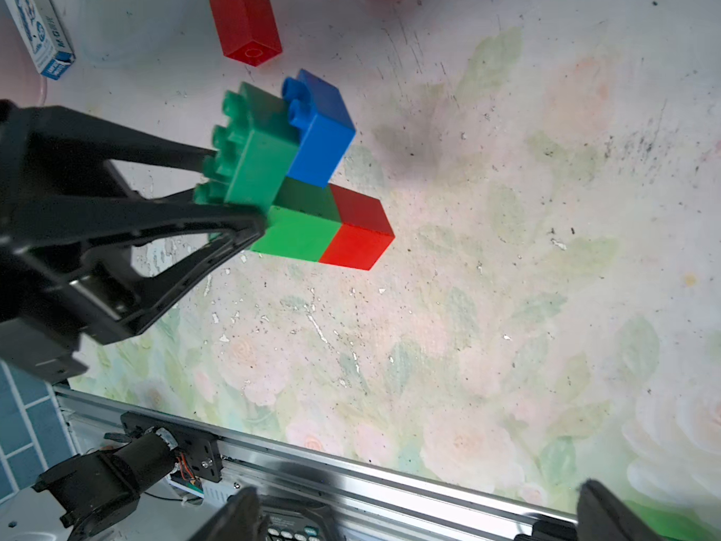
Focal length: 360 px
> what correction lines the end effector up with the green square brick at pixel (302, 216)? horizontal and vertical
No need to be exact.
54 millimeters left, 43 millimeters up
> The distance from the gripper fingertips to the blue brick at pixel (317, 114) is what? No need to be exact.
About 130 millimeters
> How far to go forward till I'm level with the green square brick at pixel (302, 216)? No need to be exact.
About 105 millimeters
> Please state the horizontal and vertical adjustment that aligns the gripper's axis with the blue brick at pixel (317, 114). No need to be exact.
38 millimeters left, 85 millimeters up
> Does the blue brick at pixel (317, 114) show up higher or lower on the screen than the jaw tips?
Higher
